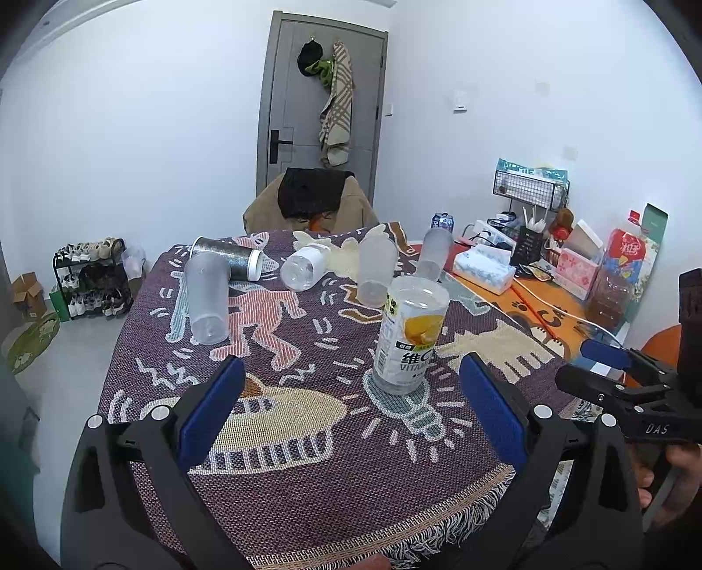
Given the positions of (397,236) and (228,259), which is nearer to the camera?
(228,259)

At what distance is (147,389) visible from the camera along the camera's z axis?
9.23 inches

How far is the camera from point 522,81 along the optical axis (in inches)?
28.84

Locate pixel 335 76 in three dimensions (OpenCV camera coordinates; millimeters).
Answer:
(-104, -1359, 1417)

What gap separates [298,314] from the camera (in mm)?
430

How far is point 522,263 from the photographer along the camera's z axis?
75.6 centimetres

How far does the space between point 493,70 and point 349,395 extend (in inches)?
55.74

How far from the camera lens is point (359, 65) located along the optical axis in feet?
4.985

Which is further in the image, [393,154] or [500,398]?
[393,154]

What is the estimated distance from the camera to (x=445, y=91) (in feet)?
3.811

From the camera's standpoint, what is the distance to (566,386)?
0.124m

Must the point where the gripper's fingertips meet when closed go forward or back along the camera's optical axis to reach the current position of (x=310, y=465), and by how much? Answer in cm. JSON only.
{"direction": "forward", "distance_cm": 7.6}

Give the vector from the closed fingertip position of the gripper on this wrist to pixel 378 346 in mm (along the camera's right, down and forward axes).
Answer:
(30, 36, 153)

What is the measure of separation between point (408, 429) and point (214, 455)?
0.662 ft

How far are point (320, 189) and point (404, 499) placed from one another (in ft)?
3.684

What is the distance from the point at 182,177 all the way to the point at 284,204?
941mm

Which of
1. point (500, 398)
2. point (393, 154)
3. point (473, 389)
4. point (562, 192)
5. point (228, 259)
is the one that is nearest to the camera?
point (500, 398)

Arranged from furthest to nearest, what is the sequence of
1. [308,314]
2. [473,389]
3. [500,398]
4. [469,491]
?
[308,314] → [469,491] → [473,389] → [500,398]

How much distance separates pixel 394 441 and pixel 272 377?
0.527 feet

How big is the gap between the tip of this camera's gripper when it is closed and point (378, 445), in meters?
0.168

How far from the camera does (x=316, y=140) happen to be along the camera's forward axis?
171.3cm

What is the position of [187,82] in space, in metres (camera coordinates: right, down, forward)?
(-1.053, -1.283, 1.134)

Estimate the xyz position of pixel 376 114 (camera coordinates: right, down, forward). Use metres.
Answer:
(0.192, -1.271, 1.768)

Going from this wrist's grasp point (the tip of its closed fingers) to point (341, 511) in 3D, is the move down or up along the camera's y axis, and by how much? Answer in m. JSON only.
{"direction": "down", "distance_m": 0.161}

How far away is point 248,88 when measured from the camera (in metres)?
1.342

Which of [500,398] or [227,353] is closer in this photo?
[500,398]

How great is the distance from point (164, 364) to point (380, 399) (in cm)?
28.3
